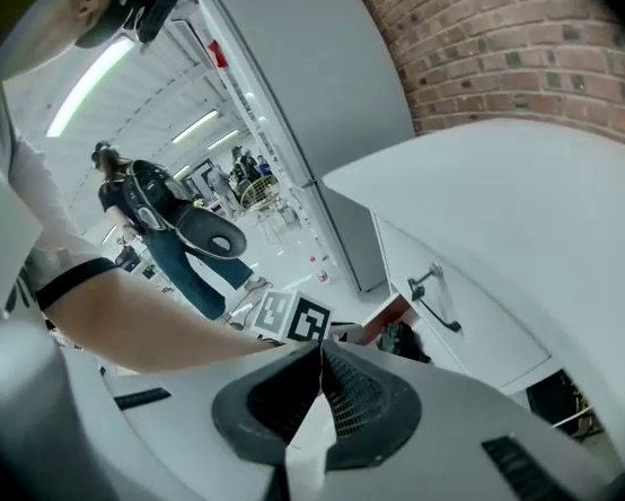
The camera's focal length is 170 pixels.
The z-distance from the camera to the surface at (323,271) is 115.5 centimeters.
The distance separating the surface at (328,315) and the surface at (323,271) is roughly 93.6 centimeters.
The depth of the surface at (328,315) is 22.2 centimeters.
The surface at (271,264) is at a depth of 172.8 centimeters.
The distance from the camera to the surface at (244,295) comes out to 152.8 centimeters.
Relative to the camera, the surface at (295,327) sits at a depth of 19.2 centimeters.
From the viewpoint of this photo, the surface at (402,348) is 37.0 centimeters away.
